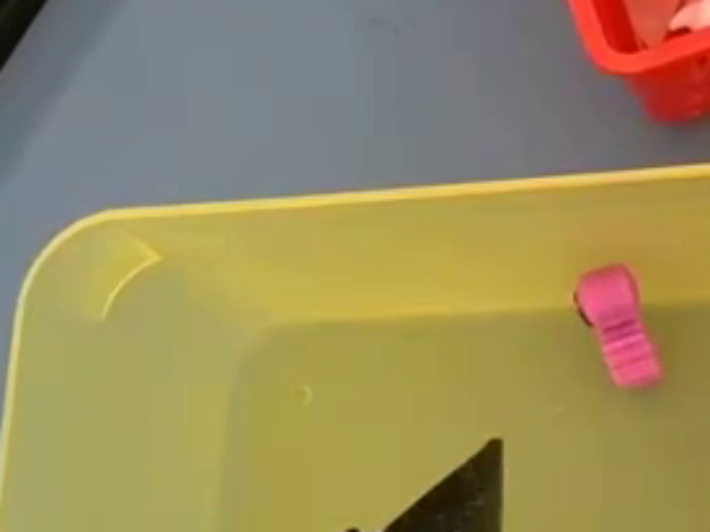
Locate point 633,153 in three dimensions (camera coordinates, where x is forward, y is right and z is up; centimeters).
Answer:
(20.3, 7.0, 2.8)

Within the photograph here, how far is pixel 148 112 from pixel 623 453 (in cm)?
16.7

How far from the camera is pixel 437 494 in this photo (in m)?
0.082

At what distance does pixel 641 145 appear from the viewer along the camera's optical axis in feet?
0.665

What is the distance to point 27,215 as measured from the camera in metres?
0.268

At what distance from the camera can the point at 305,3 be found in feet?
0.828

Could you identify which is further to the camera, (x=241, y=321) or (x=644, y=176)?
(x=241, y=321)

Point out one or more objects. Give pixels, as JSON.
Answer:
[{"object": "yellow bin", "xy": [109, 368]}]

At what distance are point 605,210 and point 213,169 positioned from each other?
131 mm

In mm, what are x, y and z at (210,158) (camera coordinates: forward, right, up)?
(250, -39, 30)

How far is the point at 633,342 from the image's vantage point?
6.88 inches

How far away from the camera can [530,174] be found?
8.33 inches

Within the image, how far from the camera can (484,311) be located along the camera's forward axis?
204 mm

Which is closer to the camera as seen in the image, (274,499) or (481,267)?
(481,267)

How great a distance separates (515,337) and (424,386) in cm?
2.5

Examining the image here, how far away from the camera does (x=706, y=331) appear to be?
7.19 inches

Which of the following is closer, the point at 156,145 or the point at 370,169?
the point at 370,169

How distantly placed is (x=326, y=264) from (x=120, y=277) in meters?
0.042
